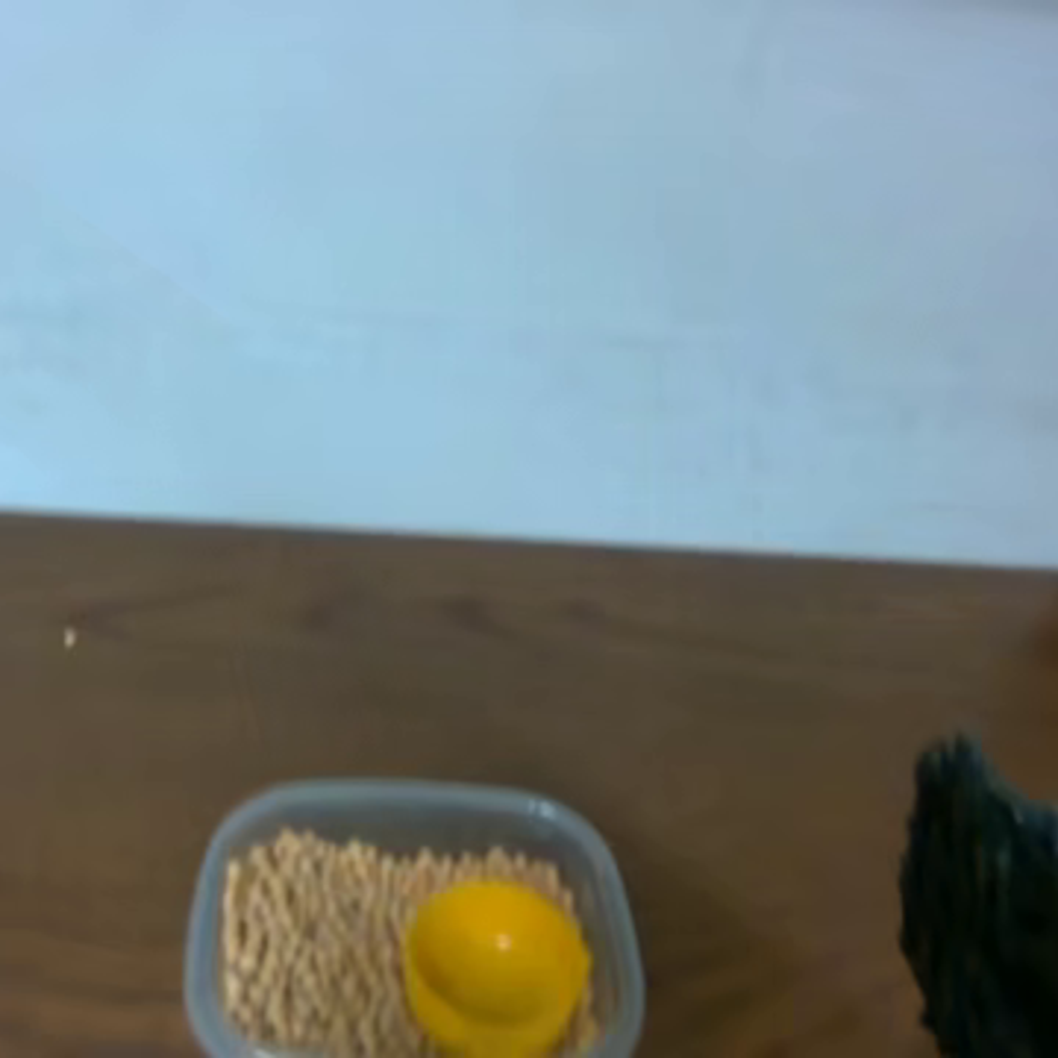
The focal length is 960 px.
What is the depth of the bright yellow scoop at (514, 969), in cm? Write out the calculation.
Real span ≈ 6.4 cm
Edge pixels: (407, 969), (589, 969)
Span in the image = 589 - 407 = 182 px
Distance from the camera = focal length · real span / span in the image = 960 · 6.4 / 182 = 33.8 cm
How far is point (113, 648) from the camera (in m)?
0.55
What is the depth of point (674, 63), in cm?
49.7
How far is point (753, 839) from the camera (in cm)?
47.7
